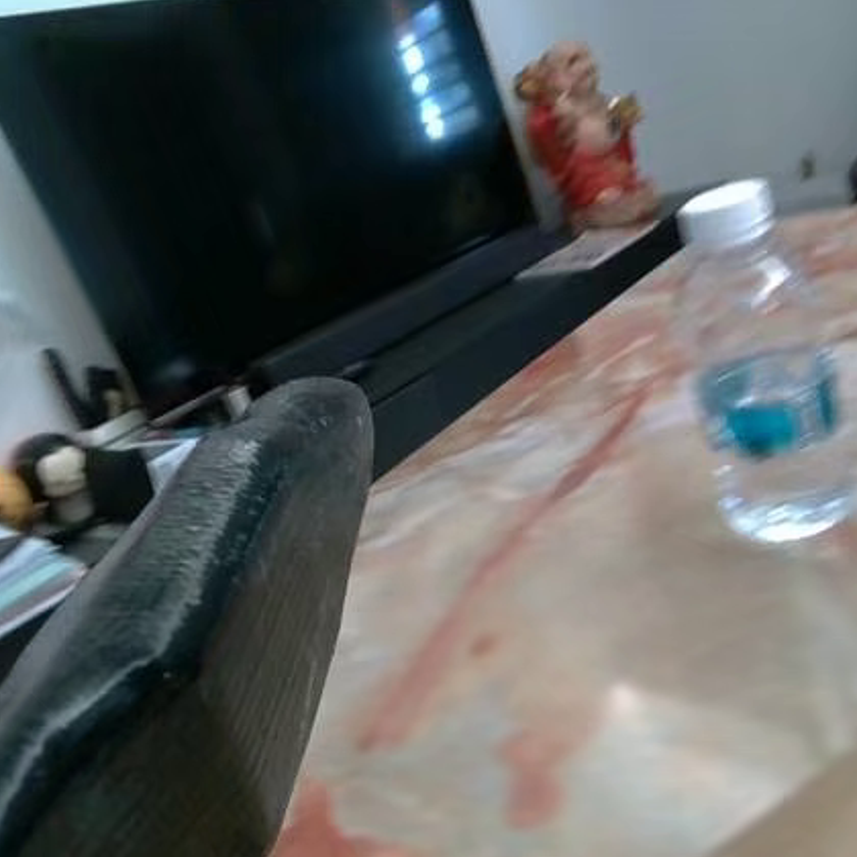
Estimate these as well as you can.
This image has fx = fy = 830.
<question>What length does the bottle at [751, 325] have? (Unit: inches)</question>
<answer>5.3in.</answer>
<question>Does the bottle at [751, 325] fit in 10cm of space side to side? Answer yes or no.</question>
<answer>Yes.</answer>
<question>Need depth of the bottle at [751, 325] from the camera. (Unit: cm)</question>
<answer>29.2cm.</answer>
